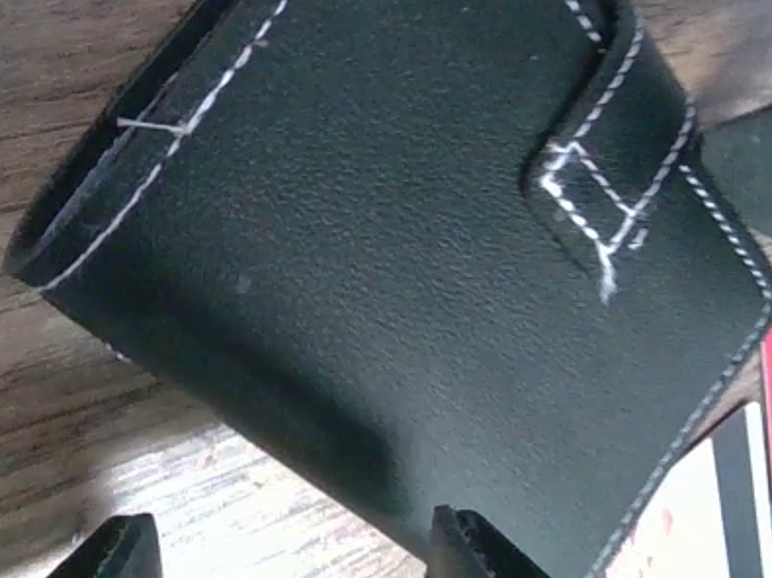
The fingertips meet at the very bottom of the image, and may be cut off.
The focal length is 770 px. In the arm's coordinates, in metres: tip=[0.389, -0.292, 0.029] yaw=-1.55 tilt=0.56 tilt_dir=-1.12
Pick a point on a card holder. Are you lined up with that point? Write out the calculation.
Card holder: pixel (397, 211)
Spot straight below the gripper: (231, 494)
Gap right in the image ≈ 0.013 m
Gap up in the image ≈ 0.043 m
Image right, in the arm's axes = (cos(yaw), sin(yaw)) = (cos(-1.55), sin(-1.55)) = (0.021, -1.000)
Image up, in the arm's axes = (-sin(yaw), cos(yaw)) = (1.000, 0.021)
Move = gap right × image right + gap up × image up = 0.013 × (0.021, -1.000) + 0.043 × (1.000, 0.021) = (0.043, -0.012) m
Target = tip + move = (0.389, -0.292) + (0.043, -0.012) = (0.432, -0.304) m
Length of the move = √(0.043² + (-0.012)²) = 0.045 m
Lined up (within 0.02 m)? 0.045 ≥ 0.02, so no
